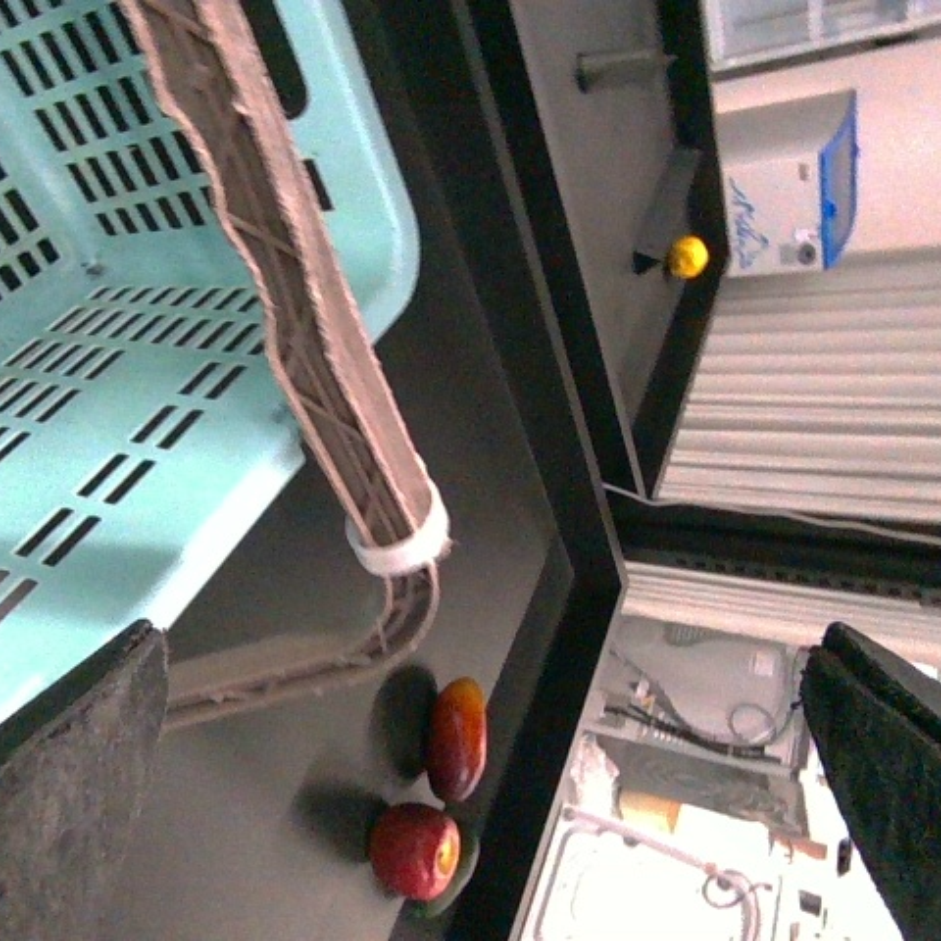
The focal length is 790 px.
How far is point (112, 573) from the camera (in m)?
0.246
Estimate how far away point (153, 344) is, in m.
0.365
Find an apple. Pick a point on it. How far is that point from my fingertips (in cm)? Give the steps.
Where the fingertips would meet: at (479, 644), depth: about 10.2 cm
Apple: at (414, 841), depth: about 66.1 cm
Forward = object depth - fingertip depth = 66.1 - 10.2 = 55.9 cm
Right of the fingertips: about -0.5 cm
Down from the fingertips: about 28.6 cm
Straight-line distance = sqrt(forward^2 + right^2 + down^2) = sqrt(55.9^2 + (-0.5)^2 + 28.6^2) = 62.8 cm
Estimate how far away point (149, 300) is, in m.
0.404
